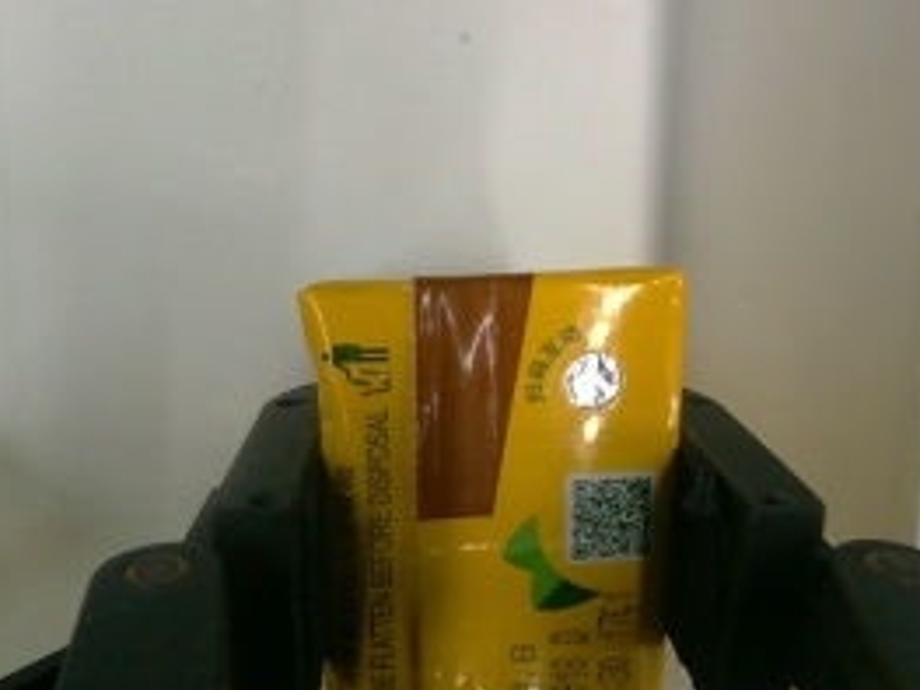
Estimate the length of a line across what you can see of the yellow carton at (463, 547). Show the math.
Actual size ≈ 3.5 cm
Endpoints: (333, 553), (665, 540)
Size in pixels = √((665 − 333)² + (553 − 540)²) = 332 px
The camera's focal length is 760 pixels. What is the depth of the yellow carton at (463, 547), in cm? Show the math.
Depth = focal length × actual size ÷ size in pixels = 760 × 3.5 ÷ 332 = 8.0 cm
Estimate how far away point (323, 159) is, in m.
0.178
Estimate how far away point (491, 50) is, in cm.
17.8
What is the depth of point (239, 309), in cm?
18.0
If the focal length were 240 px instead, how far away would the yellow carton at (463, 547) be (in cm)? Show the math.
Depth = focal length × actual size ÷ size in pixels = 240 × 3.5 ÷ 332 = 2.5 cm
